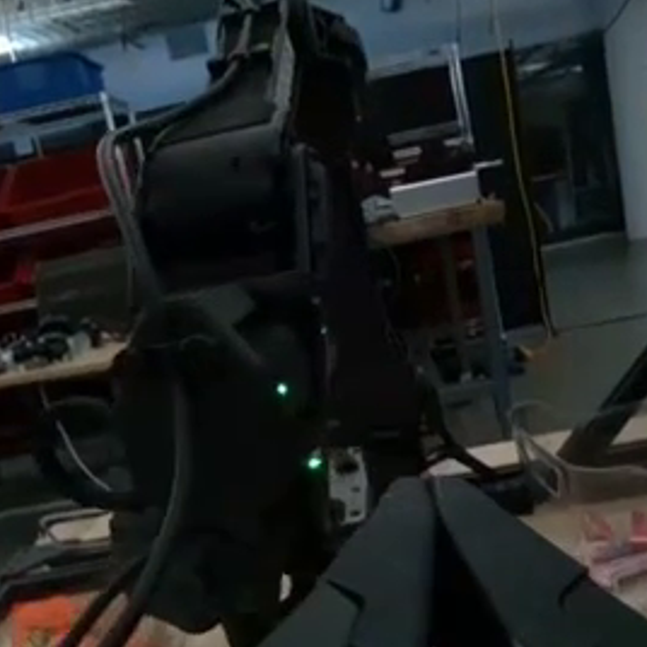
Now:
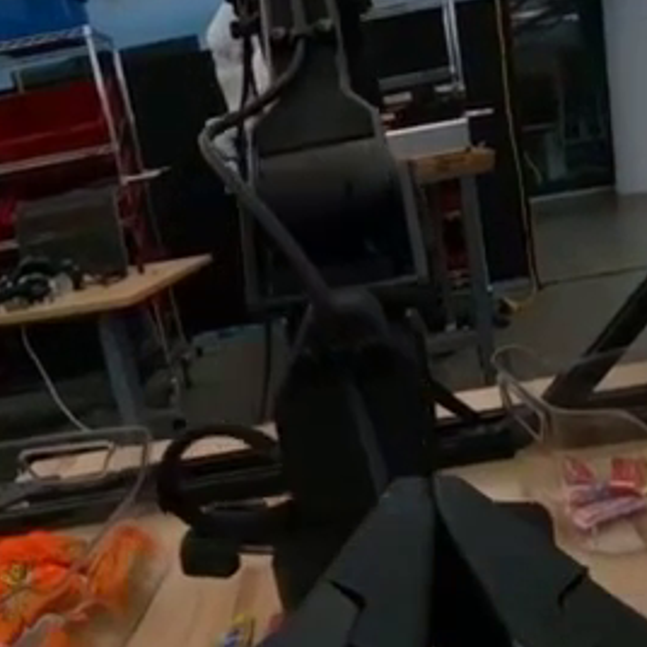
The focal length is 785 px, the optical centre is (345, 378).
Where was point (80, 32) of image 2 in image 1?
[97, 98]
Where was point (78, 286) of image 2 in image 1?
[96, 343]
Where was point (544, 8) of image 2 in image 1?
[549, 61]
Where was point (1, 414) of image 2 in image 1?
[20, 471]
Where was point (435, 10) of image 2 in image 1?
[442, 67]
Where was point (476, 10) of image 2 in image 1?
[482, 66]
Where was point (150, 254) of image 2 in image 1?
hidden
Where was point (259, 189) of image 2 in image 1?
moved
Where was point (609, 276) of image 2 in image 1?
[623, 321]
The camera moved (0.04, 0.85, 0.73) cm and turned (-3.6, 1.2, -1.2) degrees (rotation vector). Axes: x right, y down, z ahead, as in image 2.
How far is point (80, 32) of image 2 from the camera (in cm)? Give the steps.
In image 1: (97, 98)
Lens distortion: small
Without the rotation = (97, 98) rotated by (3.6, -1.2, 1.2) degrees = (79, 33)
Shift in x = 79 − 80 = -1 px, too small to triangulate
Depth ≈ 330.6 cm
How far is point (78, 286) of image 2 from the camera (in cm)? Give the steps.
In image 1: (96, 343)
Lens distortion: small
Without the rotation = (96, 343) rotated by (3.6, -1.2, 1.2) degrees = (78, 288)
Shift in y = 288 − 286 = 2 px, too small to triangulate
Depth ≈ 274.4 cm
